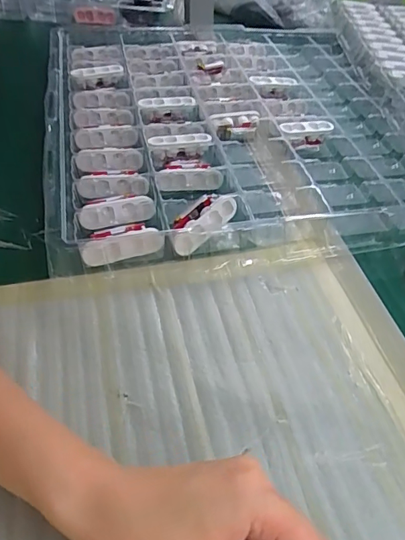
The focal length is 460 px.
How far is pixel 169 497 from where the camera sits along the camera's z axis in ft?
0.635

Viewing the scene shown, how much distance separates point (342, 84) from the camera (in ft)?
1.953

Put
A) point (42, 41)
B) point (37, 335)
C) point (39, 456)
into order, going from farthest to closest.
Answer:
1. point (42, 41)
2. point (37, 335)
3. point (39, 456)

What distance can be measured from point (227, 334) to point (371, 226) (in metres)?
0.181

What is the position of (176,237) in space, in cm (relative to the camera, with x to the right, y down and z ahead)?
(-2.1, -2.6, 38.0)

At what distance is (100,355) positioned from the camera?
0.319m

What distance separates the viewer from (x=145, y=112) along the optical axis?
52.5cm

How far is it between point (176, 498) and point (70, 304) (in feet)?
0.627

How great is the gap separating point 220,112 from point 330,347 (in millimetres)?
325

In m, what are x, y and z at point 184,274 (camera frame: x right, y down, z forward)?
(-0.014, 0.004, 0.375)

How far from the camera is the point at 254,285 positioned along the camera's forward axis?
0.365 meters

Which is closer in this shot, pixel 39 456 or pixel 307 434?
pixel 39 456

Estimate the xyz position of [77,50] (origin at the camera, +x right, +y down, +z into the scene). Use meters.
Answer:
(-0.161, -0.286, 0.630)

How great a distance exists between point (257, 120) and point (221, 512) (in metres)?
0.432

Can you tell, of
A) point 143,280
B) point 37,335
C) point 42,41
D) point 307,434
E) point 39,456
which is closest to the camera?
point 39,456

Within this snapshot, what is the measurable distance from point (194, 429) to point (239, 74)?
490 mm

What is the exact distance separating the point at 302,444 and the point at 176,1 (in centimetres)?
78.5

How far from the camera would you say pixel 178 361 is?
0.315 metres

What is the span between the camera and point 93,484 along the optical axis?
20.5 centimetres

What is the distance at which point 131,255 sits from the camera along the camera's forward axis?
382 mm

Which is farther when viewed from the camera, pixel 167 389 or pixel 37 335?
pixel 37 335

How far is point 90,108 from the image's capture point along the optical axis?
53.8cm

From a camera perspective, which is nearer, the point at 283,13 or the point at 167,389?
the point at 167,389
